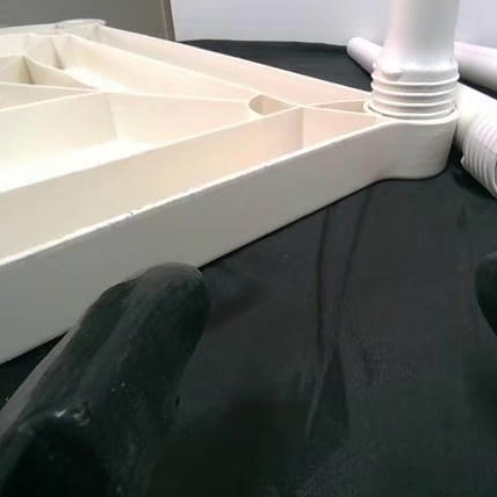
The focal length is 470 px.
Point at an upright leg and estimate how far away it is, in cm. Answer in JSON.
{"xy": [422, 14], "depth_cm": 22.0}
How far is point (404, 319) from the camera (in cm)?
15.9
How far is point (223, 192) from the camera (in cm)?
16.7
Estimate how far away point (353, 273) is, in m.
0.183
